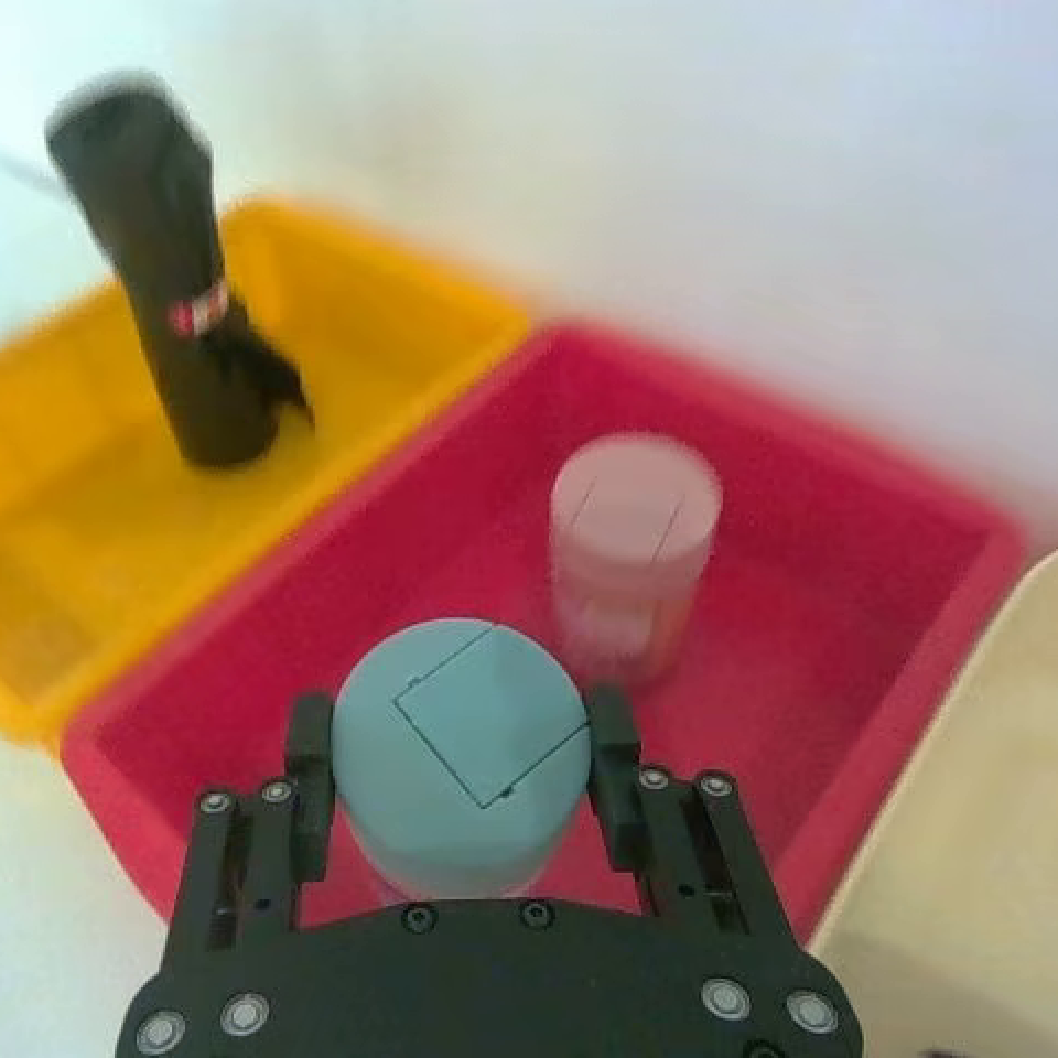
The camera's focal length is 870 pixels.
- Do you know how wide the pink jar at pixel (633,494) is?
- The width across the pink jar at pixel (633,494) works out to 4.5 centimeters.
